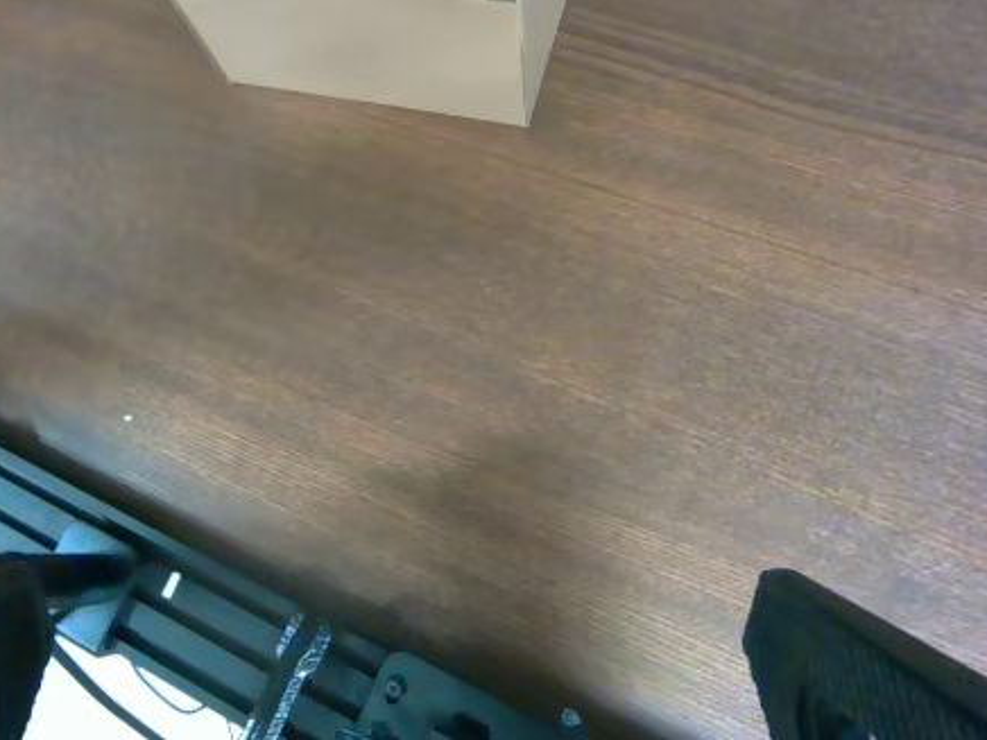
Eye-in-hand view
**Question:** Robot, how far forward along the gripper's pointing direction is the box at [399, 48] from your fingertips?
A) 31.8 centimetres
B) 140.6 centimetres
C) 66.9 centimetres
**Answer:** A)

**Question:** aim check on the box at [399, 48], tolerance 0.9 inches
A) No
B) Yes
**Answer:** A)

